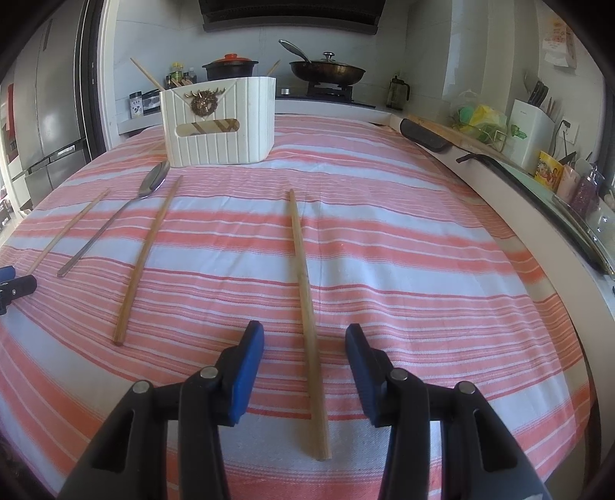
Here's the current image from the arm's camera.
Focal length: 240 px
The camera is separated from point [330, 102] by 64 cm.
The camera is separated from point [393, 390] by 7 cm.
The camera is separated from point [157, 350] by 11 cm.
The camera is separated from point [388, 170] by 32 cm.
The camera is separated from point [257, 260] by 16 cm.
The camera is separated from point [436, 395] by 7 cm.
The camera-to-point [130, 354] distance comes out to 10 cm.
